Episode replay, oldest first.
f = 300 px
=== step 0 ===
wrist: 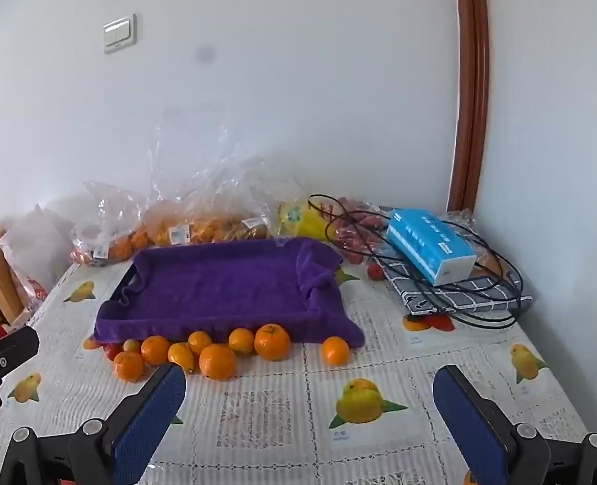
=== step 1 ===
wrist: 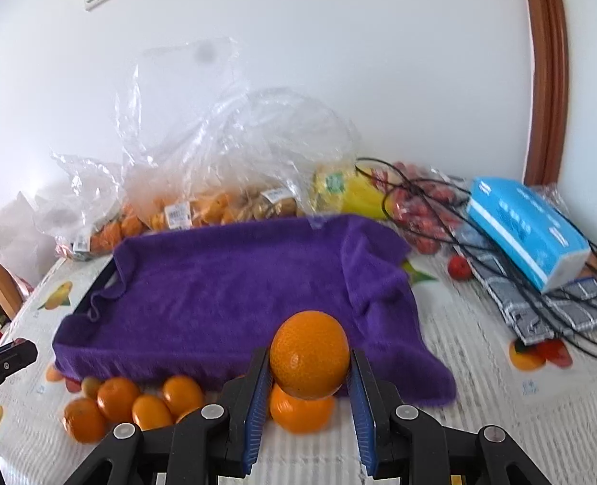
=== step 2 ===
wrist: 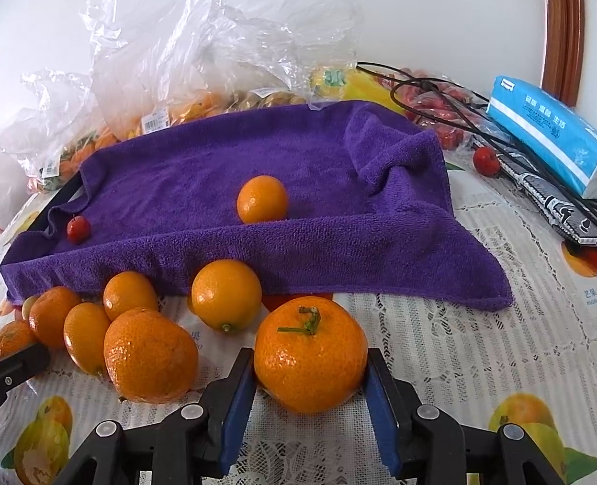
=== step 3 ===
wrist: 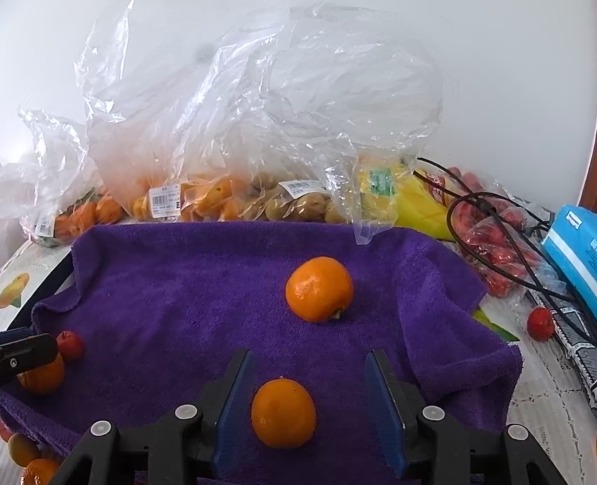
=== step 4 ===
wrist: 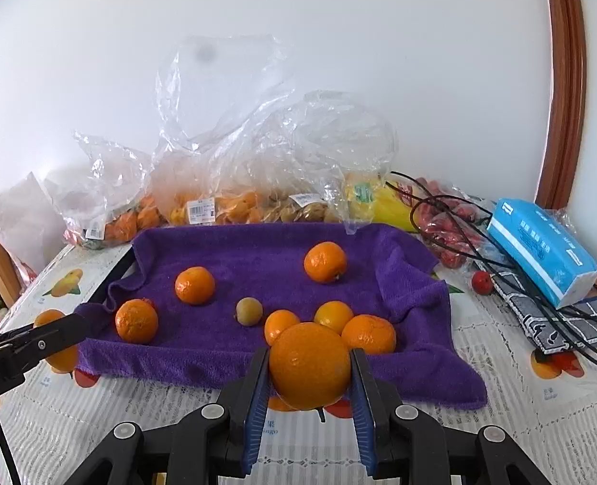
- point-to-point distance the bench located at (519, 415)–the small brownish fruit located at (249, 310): 0.254 m
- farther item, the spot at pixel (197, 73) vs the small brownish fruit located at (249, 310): the spot at pixel (197, 73)
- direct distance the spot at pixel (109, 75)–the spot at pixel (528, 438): 0.790 m
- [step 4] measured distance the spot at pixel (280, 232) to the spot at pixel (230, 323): 0.140 m
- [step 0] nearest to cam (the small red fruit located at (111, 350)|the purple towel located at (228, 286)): the small red fruit
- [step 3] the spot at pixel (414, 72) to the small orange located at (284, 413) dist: 0.191 m
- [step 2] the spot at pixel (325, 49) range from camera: 0.260 m
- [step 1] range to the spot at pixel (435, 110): 0.439 m
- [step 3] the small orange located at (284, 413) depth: 0.116 m
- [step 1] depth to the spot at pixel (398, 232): 0.358 m
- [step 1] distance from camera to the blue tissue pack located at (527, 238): 0.244 m
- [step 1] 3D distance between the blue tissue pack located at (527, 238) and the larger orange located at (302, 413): 0.280 m
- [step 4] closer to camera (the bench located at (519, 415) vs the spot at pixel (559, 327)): the bench located at (519, 415)
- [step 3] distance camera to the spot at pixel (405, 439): 0.061 m
